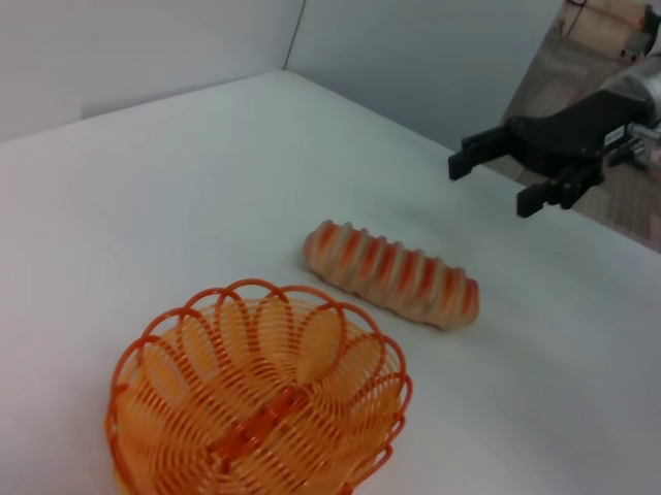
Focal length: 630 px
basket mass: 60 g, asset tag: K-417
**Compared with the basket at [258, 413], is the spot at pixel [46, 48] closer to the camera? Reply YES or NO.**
NO

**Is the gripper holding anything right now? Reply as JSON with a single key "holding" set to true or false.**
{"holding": false}

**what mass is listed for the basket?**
The basket's listed mass is 60 g.

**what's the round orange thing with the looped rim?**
It's a woven basket.

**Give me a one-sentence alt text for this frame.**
A robot gripper hovers over a white surface with a woven basket and a ridged, bread-like item on it.

